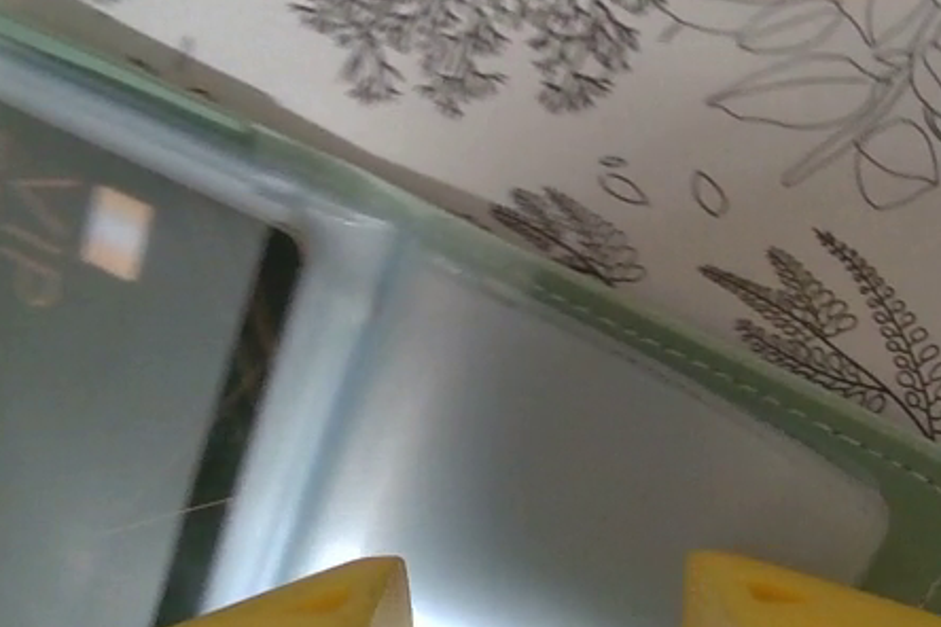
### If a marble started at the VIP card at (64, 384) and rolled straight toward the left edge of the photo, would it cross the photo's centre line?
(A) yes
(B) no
B

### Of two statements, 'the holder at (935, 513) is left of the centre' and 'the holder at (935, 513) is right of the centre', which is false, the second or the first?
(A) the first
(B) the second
A

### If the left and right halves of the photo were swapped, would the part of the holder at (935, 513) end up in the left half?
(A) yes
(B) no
A

